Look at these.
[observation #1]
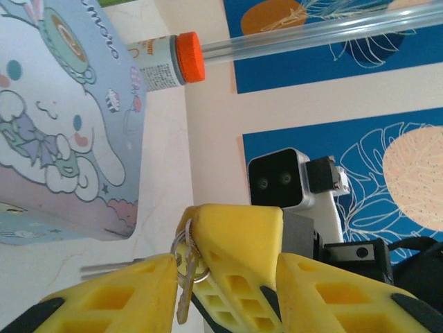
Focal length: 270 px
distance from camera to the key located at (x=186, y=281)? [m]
0.114
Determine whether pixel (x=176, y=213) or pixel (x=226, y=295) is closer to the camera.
pixel (x=226, y=295)
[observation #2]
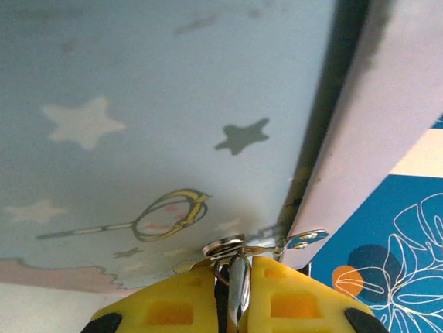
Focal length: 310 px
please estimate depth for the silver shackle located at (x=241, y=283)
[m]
0.071
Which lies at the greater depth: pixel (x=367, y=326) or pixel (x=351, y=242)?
pixel (x=351, y=242)
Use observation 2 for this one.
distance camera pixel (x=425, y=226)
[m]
0.619
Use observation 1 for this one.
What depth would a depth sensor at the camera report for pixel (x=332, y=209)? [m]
0.185
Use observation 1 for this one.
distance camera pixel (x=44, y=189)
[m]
0.104
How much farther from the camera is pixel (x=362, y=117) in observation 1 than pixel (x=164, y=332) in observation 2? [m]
0.608
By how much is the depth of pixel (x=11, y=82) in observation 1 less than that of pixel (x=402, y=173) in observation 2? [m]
0.552
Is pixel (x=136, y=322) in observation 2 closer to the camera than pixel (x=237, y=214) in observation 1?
Yep.
